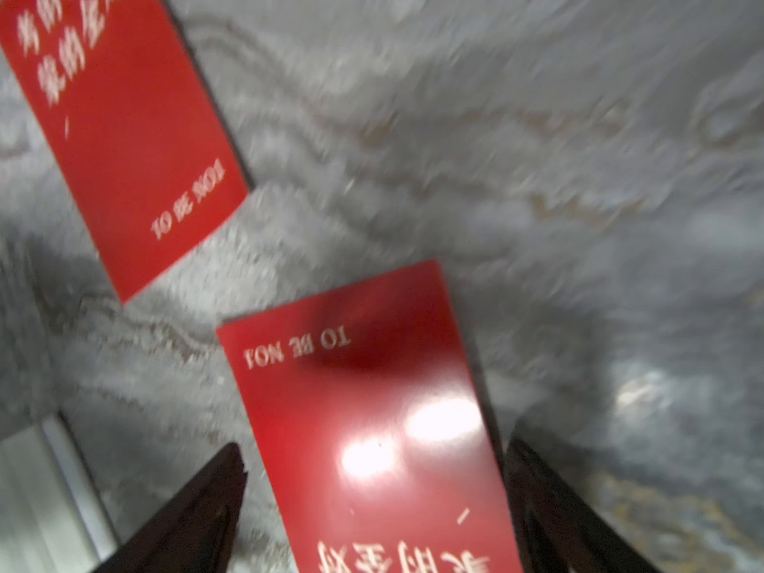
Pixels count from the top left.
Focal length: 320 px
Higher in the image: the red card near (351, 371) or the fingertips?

the red card near (351, 371)

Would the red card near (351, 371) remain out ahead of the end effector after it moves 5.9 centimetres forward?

no

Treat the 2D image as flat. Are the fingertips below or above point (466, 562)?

above

